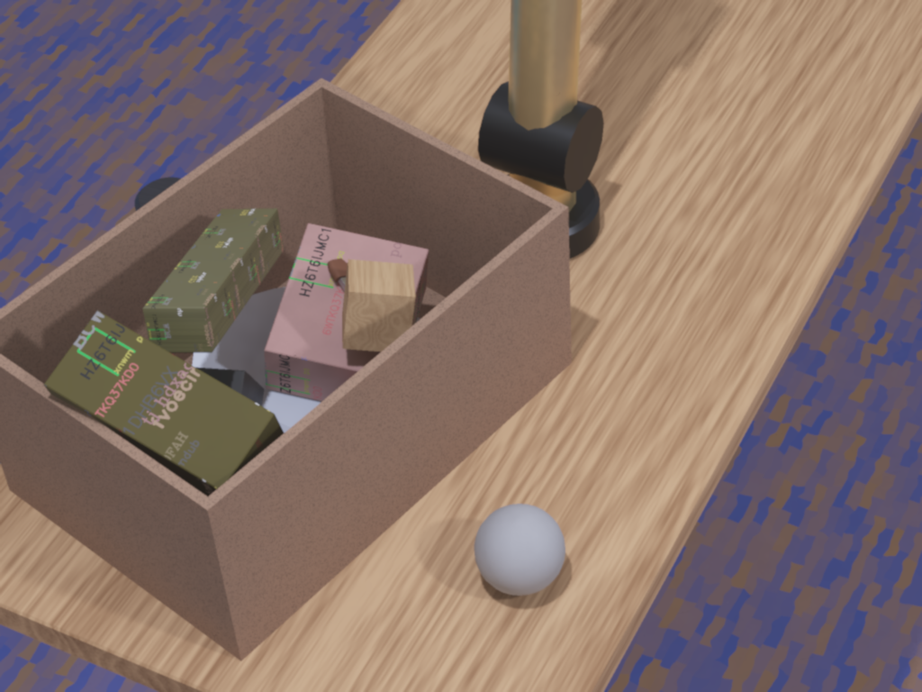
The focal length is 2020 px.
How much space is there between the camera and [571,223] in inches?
67.69

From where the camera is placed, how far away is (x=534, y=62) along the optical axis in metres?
1.618

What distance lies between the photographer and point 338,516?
1476 mm

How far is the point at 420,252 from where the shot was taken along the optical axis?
1.617m

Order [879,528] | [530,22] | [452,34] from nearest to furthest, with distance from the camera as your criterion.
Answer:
[530,22] < [452,34] < [879,528]

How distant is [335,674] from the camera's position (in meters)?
1.450

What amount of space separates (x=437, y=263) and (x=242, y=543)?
383 mm

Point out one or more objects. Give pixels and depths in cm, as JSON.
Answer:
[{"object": "ball", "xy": [519, 549], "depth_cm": 144.5}, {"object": "box", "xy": [162, 405], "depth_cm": 139.4}]

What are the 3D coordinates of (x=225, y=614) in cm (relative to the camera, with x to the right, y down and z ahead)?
(-16.6, 19.0, 143.0)

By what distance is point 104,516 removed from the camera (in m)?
1.479

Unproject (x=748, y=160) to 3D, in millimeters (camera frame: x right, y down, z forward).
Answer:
(258, -166, 1817)

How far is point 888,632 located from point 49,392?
1.486 meters

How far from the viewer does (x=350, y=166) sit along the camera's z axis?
1.692m

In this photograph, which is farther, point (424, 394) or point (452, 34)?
point (452, 34)

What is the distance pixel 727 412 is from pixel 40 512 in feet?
1.786

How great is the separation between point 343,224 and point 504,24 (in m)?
0.338

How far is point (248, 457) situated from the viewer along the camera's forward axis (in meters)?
1.382

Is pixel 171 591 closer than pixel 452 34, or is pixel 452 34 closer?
pixel 171 591
